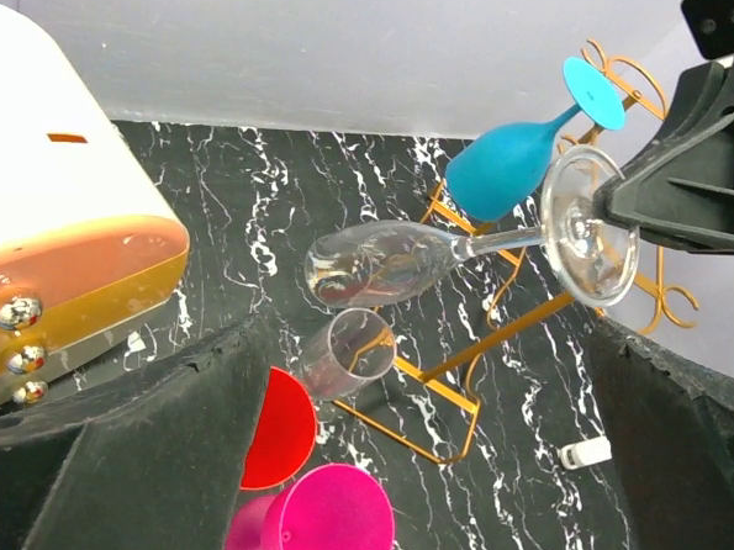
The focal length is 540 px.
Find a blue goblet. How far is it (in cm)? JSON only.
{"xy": [495, 172], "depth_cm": 52.4}
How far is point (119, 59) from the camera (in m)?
0.528
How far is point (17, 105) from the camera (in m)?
0.284
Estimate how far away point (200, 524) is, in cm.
10.4
